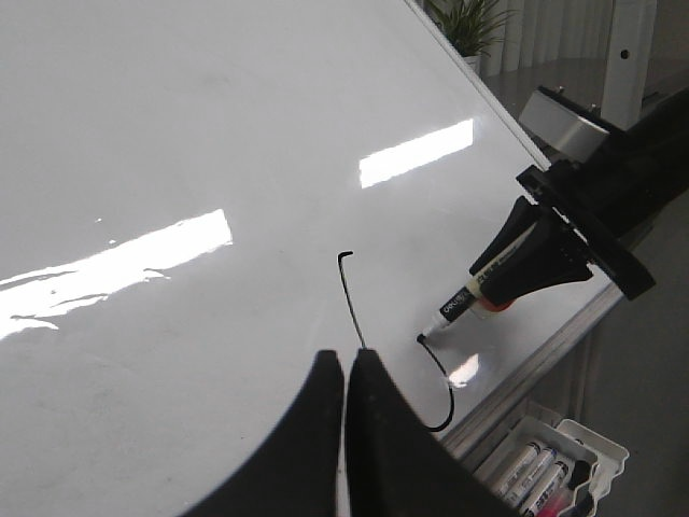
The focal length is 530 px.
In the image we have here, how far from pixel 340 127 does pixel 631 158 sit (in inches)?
9.71

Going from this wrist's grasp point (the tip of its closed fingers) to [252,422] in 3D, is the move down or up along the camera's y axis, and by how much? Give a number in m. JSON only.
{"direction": "down", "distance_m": 0.076}

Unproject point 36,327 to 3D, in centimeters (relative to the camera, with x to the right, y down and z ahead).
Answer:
(-16.6, 4.9, 28.8)

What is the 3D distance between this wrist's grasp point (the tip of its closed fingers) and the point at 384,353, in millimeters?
271

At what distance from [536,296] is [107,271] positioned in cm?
38.0

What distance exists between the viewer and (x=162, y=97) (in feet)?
1.34

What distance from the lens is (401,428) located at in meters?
0.08

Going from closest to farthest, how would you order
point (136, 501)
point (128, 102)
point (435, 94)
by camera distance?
point (136, 501) → point (128, 102) → point (435, 94)

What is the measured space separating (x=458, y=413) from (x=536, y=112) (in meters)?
0.22

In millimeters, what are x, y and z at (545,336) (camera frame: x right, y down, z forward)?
(182, 91, 486)

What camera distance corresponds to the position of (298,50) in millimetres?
518

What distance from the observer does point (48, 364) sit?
28.0 cm

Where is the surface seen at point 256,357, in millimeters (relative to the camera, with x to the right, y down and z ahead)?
(-55, 75, 333)

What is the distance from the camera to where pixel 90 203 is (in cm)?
33.9

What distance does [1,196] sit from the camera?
317 mm

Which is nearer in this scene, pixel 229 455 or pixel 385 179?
pixel 229 455

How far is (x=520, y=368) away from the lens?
450 millimetres

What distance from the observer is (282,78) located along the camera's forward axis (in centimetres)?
48.7

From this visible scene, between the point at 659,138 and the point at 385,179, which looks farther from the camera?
the point at 385,179

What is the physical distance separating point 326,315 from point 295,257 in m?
0.05

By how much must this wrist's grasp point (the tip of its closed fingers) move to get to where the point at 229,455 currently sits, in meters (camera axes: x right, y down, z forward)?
(-0.064, 0.088, 0.181)

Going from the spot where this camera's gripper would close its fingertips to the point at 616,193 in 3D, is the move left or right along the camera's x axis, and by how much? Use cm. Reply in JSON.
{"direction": "right", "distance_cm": 17.0}

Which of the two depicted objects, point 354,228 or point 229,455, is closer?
point 229,455

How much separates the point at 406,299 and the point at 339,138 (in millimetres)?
161

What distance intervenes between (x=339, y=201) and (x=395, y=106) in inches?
6.39

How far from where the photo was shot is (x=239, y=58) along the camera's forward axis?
0.47m

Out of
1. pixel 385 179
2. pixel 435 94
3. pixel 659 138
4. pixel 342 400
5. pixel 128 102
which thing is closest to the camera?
pixel 342 400
